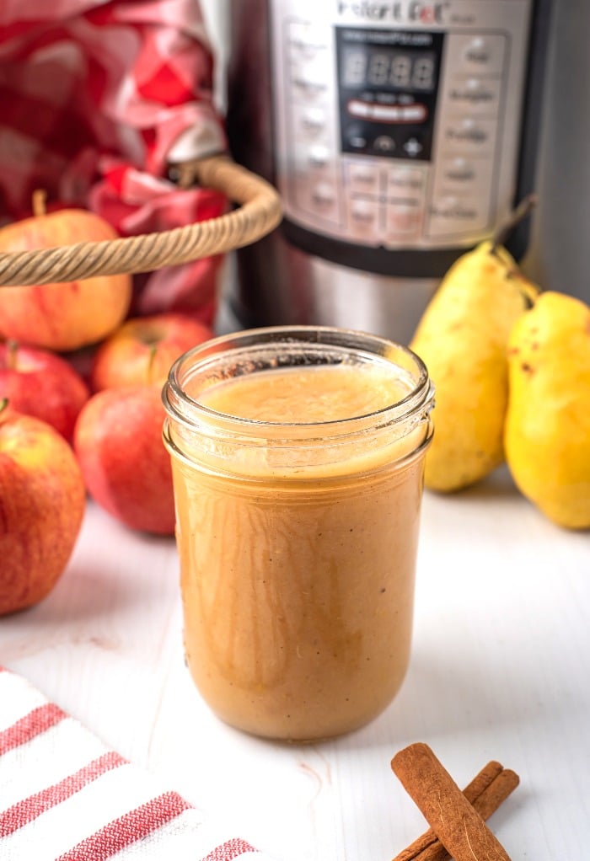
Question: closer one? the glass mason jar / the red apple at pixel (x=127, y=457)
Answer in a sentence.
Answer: I'd say the glass mason jar.

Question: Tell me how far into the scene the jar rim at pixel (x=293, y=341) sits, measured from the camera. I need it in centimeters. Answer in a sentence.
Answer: It's about 52.8cm away.

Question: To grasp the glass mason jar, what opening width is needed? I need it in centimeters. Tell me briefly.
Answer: 7.9cm or so.

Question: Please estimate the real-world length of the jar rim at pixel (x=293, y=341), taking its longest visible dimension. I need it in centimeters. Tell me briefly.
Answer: Best guess, 8.9cm.

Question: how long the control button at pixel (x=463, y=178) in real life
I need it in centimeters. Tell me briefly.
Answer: Maybe 2.7cm.

